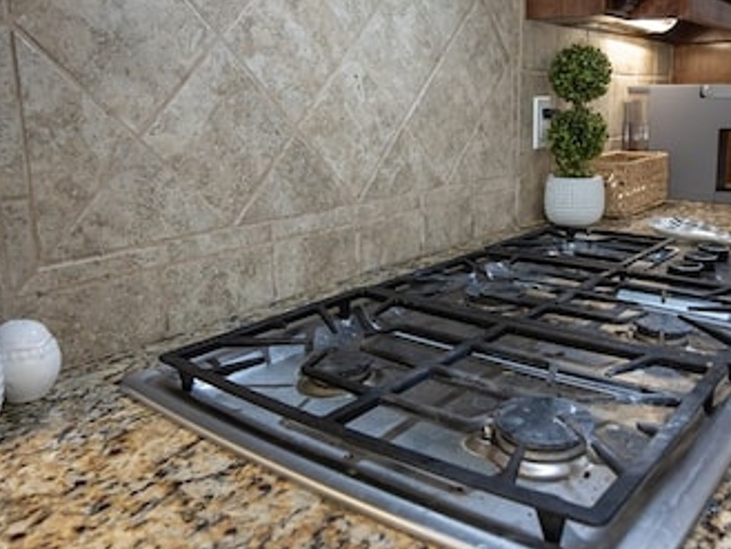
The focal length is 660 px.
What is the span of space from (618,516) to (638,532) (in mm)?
17

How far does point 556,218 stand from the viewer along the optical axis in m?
1.41

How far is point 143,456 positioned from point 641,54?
1813 mm

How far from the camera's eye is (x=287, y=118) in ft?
3.06

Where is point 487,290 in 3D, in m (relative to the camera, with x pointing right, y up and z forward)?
(0.18, -0.02, 0.95)

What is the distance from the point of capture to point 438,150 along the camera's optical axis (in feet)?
3.90

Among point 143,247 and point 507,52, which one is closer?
point 143,247

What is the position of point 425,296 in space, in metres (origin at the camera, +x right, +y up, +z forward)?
(0.09, -0.03, 0.91)

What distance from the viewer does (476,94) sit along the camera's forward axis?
125 cm

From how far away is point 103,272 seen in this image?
0.79m

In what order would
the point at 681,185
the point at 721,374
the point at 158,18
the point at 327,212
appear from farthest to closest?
the point at 681,185, the point at 327,212, the point at 158,18, the point at 721,374

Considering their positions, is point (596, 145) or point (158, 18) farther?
point (596, 145)

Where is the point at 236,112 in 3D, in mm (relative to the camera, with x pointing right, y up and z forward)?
(-163, 214, 873)

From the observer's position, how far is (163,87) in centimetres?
80

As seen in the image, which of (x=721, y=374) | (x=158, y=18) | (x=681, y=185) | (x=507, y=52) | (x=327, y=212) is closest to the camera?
(x=721, y=374)

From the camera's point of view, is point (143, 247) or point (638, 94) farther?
point (638, 94)

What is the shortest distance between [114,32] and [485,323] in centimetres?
53

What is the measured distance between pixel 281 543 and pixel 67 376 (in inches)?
15.6

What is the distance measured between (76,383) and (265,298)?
0.91ft

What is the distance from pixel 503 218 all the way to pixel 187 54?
0.78m

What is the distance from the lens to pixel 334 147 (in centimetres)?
100

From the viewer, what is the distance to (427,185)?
1.19 meters

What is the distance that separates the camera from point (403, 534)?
467mm
